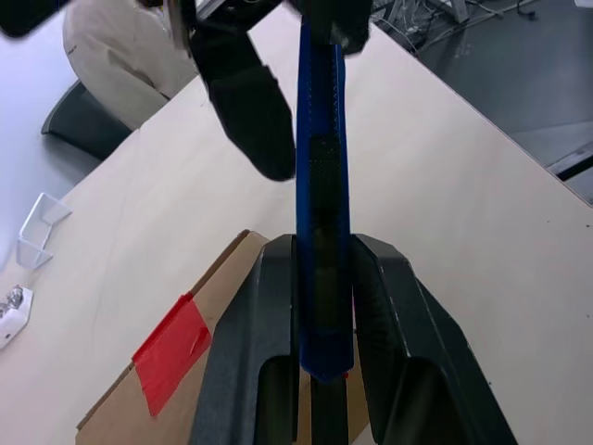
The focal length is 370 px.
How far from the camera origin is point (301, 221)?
0.310ft

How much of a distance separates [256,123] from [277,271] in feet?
0.304

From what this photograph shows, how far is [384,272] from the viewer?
73 millimetres

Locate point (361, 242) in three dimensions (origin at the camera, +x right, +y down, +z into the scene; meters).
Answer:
(0.016, 0.005, 0.089)

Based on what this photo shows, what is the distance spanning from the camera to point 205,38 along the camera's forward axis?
14.7 centimetres

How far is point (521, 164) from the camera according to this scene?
0.246m

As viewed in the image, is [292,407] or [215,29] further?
[215,29]

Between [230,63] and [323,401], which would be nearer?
[323,401]

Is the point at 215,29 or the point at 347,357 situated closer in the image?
the point at 347,357

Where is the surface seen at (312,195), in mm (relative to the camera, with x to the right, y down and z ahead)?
(4, -7, 94)

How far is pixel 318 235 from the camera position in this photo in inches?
3.61

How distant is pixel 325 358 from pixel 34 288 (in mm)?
785

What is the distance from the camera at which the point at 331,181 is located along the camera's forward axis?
0.315 feet

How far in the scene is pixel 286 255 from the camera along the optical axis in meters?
0.081

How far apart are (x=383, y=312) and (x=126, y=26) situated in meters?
1.049

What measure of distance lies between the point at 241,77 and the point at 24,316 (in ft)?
2.114

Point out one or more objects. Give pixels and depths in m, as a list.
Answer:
- thin dark-blue pen-like cutter (321,186): 0.095 m

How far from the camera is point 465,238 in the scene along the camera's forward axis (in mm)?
235
